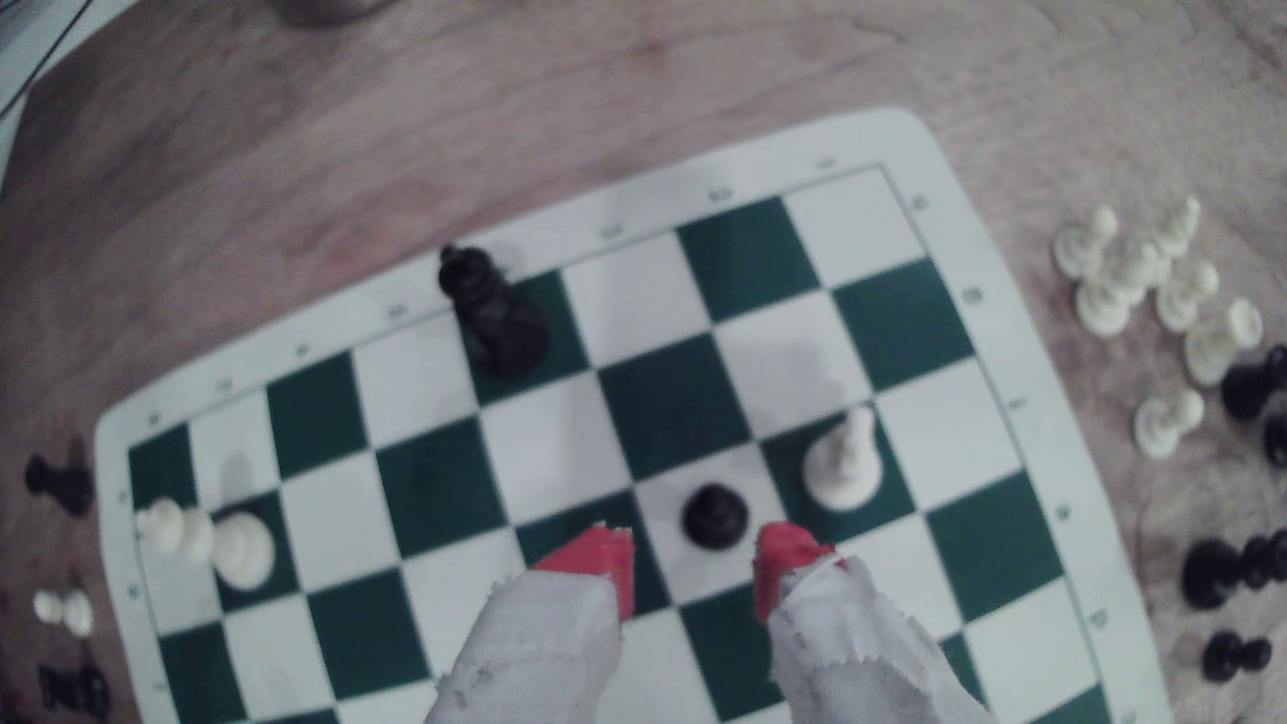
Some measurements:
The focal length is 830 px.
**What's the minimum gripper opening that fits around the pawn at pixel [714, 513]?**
Around 1.8 centimeters across.

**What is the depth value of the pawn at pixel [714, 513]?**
It's roughly 21.9 centimeters from the lens.

